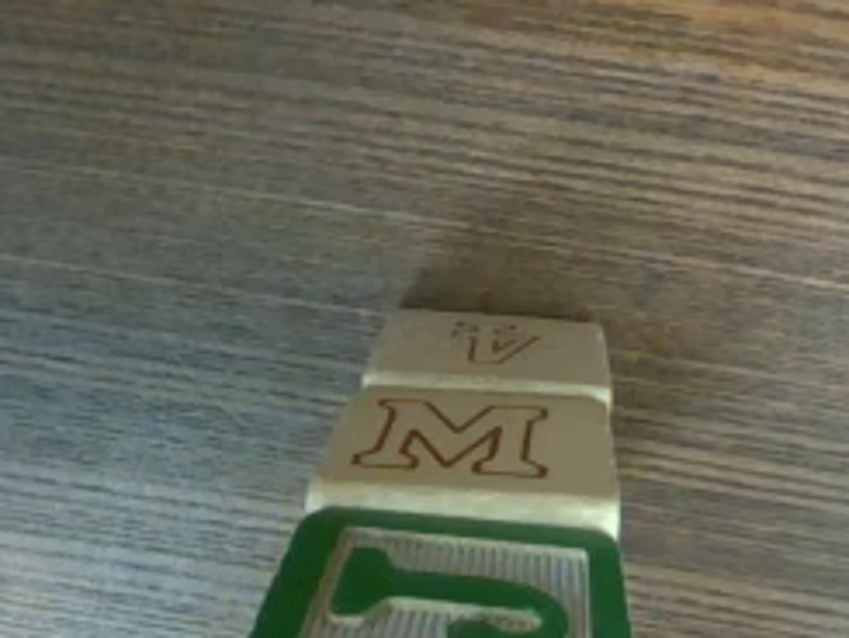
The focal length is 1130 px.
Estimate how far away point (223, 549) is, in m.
0.179
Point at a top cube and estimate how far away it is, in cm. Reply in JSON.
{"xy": [438, 348], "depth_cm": 14.5}
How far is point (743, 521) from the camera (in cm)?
16.8
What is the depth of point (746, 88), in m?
0.151
